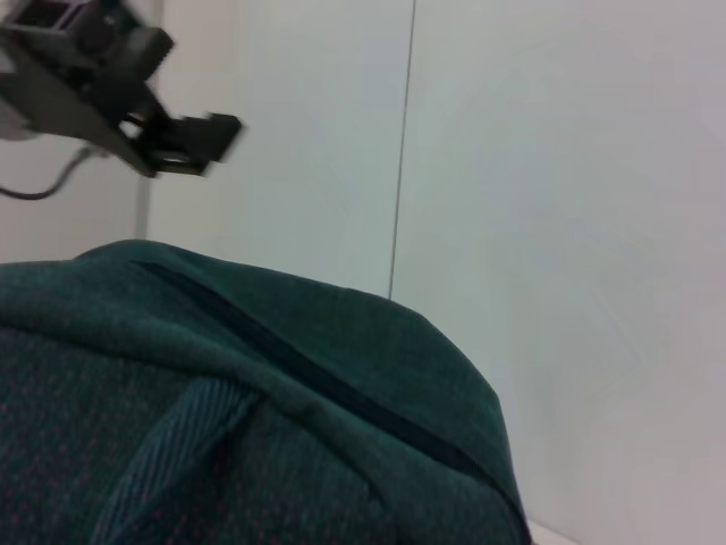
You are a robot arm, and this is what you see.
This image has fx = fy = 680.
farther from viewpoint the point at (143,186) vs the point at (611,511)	the point at (143,186)
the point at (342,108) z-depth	68.5 centimetres
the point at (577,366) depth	47.6 centimetres
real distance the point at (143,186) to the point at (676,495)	90.5 centimetres
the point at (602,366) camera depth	46.2 centimetres
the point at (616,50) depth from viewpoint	45.4 centimetres
